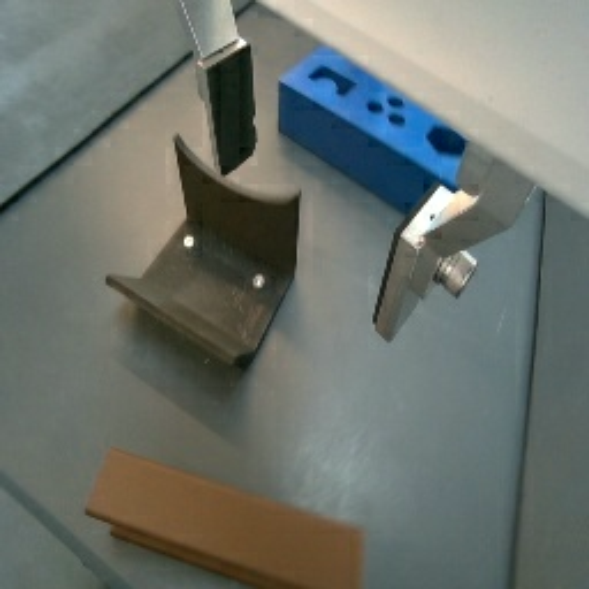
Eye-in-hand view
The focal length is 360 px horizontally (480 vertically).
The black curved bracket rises 6.3 centimetres from the work surface.
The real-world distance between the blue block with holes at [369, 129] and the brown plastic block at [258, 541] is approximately 30.5 centimetres.
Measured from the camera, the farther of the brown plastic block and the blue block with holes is the blue block with holes.
